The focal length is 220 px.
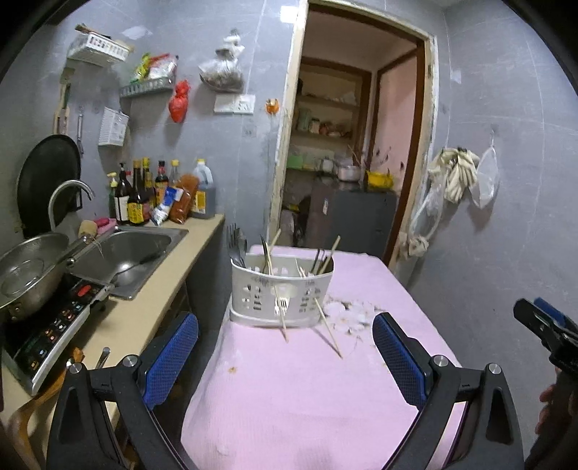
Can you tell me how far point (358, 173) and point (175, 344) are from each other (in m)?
1.770

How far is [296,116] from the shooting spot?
1918 millimetres

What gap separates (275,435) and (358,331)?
10.79 inches

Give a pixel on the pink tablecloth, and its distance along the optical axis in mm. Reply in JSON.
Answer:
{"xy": [307, 380], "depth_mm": 318}

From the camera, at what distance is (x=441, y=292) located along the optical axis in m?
0.892

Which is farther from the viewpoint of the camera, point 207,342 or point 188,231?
point 207,342

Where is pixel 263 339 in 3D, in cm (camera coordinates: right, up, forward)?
(-4.2, -16.3, 39.3)

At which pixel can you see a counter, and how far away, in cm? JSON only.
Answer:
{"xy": [144, 307], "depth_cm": 39.4}

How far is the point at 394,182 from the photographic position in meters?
1.470

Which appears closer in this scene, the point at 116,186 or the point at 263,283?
the point at 263,283

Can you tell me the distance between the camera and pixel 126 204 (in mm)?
714

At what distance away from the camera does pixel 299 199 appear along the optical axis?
2.176 metres

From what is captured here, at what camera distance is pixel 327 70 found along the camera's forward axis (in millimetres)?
1667

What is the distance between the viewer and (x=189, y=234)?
2.446ft

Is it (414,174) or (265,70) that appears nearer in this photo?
(265,70)

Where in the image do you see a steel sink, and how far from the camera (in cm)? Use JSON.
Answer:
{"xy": [126, 253], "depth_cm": 72.3}

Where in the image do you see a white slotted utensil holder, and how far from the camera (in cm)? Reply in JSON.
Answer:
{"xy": [280, 295], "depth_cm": 38.4}

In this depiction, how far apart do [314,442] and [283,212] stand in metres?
1.930

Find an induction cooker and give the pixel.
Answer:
(47, 325)

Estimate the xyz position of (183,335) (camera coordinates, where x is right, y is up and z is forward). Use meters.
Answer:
(-0.047, -0.038, 0.090)

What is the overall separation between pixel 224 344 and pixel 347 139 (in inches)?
90.07

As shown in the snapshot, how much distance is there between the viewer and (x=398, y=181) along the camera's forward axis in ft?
4.649
